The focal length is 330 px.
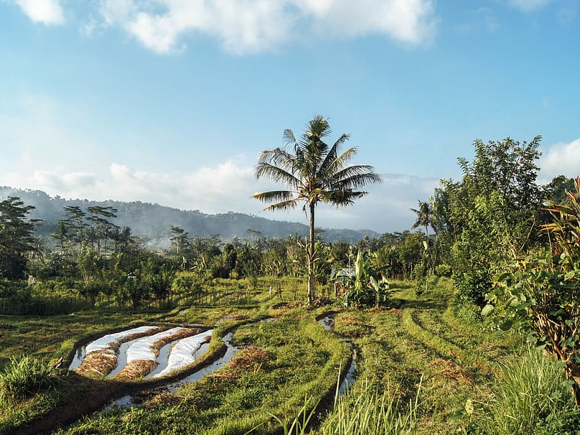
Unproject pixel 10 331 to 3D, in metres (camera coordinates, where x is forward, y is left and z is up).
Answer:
(11.59, 9.83, -4.01)

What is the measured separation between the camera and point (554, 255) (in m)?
4.42

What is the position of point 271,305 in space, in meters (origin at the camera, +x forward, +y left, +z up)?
(17.57, 0.98, -4.73)

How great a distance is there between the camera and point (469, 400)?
348 centimetres

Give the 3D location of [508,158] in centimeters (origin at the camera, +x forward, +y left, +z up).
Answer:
(1056, -711, 192)

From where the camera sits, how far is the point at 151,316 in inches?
618

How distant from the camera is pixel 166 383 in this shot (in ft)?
24.2

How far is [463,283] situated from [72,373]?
11.2 metres

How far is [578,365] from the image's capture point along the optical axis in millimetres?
3518

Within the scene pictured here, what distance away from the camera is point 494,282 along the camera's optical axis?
3754 millimetres

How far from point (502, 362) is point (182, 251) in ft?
187

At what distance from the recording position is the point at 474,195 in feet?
35.8

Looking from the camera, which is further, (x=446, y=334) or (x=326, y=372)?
(x=446, y=334)

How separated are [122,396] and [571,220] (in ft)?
29.5

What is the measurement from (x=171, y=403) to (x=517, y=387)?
17.9ft

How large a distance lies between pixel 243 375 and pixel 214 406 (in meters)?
1.45

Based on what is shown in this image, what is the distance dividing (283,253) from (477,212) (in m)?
24.0

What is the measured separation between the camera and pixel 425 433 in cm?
460

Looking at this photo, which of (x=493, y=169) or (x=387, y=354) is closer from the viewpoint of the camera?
(x=387, y=354)

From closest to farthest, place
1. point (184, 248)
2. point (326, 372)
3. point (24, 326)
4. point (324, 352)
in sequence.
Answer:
point (326, 372), point (324, 352), point (24, 326), point (184, 248)

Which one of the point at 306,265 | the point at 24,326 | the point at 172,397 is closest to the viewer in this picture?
the point at 172,397

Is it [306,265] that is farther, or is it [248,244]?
[248,244]

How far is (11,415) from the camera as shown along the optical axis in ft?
17.4
